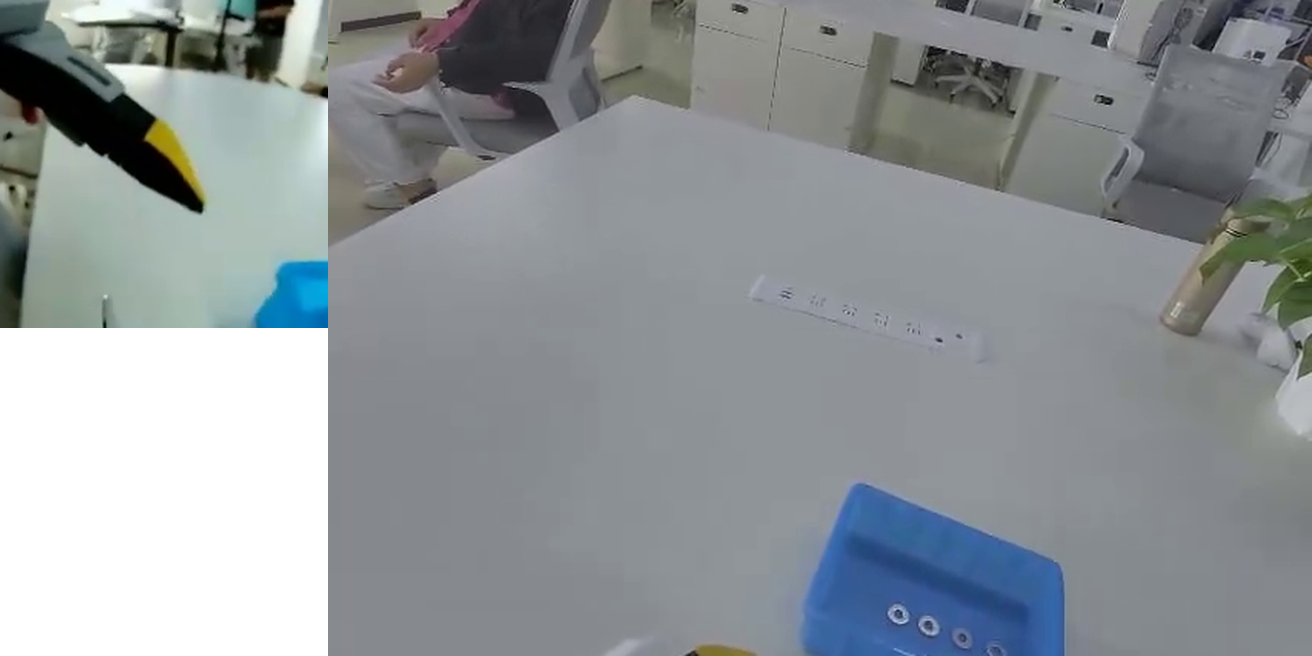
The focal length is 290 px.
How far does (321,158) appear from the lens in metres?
0.445

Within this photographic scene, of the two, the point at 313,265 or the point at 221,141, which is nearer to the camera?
the point at 313,265

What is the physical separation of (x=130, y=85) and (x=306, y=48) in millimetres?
3830

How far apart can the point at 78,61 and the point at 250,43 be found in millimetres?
2381

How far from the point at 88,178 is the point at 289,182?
0.251 meters

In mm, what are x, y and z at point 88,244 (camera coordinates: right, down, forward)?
(-59, 63, 219)

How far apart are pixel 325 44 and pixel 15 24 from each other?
171.56 inches

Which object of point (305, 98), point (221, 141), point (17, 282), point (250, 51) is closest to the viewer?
point (17, 282)

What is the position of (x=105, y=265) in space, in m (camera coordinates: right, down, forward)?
(-0.043, 0.075, 0.206)

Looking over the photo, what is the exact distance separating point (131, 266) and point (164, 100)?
0.359 m

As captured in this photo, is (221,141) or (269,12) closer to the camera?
(221,141)

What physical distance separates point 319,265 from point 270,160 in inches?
9.44

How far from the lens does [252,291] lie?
0.208 m

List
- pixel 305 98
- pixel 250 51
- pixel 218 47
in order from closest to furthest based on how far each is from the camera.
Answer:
pixel 305 98, pixel 218 47, pixel 250 51

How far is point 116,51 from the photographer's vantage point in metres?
2.178

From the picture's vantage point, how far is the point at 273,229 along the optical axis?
0.275 m

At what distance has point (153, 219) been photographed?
0.257m

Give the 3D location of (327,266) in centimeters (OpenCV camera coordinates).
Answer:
(11.7, 6.6, 17.4)

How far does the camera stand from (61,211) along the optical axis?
0.244 m

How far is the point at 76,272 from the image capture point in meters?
0.195

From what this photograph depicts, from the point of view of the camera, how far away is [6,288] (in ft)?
0.591

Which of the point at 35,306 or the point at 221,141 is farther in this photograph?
the point at 221,141

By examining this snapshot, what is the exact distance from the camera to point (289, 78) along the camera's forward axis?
12.632 feet
